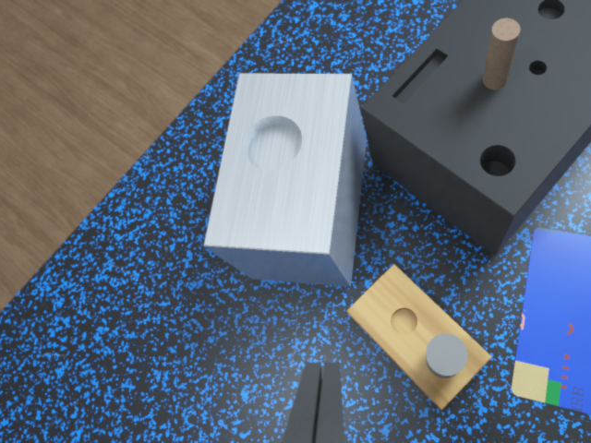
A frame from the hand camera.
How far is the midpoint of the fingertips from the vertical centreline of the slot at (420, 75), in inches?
5.5
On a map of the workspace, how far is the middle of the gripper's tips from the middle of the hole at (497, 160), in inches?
4.3
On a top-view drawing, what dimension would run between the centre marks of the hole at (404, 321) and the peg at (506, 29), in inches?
4.4
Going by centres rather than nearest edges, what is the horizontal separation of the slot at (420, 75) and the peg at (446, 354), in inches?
4.9
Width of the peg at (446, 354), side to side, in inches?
0.7
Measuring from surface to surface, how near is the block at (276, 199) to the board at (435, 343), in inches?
0.4
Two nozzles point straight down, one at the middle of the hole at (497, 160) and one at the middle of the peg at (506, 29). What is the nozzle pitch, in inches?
1.6
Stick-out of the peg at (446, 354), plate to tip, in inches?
1.2
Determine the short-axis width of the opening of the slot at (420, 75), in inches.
0.3
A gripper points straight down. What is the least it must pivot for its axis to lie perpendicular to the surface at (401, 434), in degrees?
0
